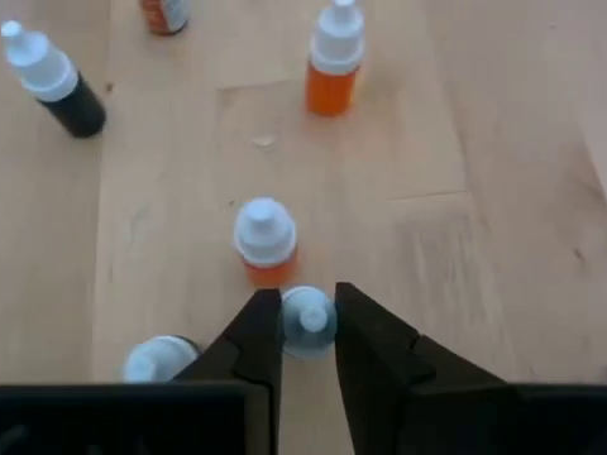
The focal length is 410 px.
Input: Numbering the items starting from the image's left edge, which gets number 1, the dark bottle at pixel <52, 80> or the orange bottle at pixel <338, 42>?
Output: The dark bottle.
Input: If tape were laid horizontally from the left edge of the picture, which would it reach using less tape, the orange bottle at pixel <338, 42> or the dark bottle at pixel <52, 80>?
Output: The dark bottle.
